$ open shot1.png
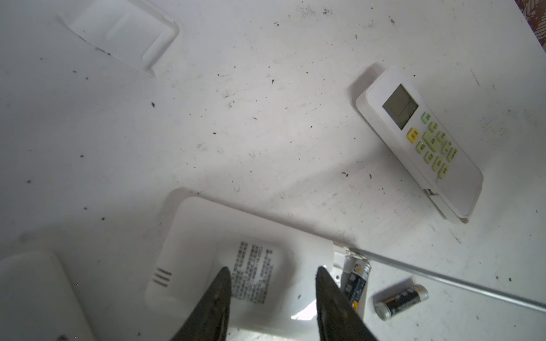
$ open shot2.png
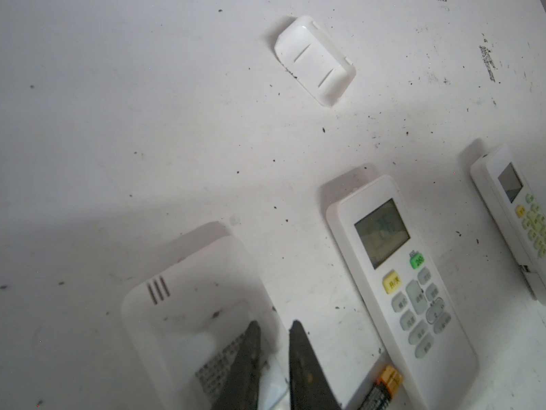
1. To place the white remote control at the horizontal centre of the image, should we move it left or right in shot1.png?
left
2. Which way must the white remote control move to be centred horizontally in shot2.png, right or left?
right
